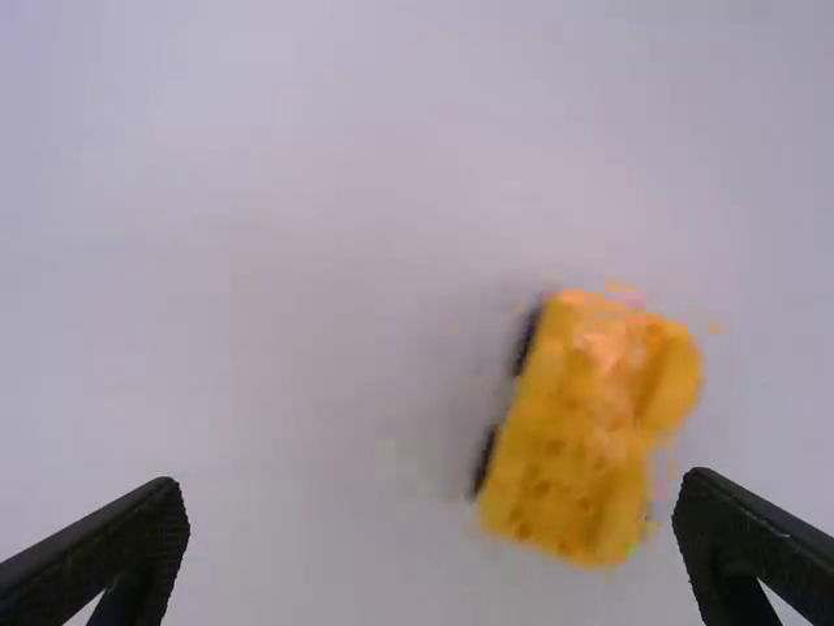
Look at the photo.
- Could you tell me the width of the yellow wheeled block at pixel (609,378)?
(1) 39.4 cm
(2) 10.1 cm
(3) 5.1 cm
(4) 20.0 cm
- 3
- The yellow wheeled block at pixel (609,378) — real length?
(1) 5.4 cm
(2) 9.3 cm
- 2
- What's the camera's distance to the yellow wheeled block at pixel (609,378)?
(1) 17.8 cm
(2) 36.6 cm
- 1
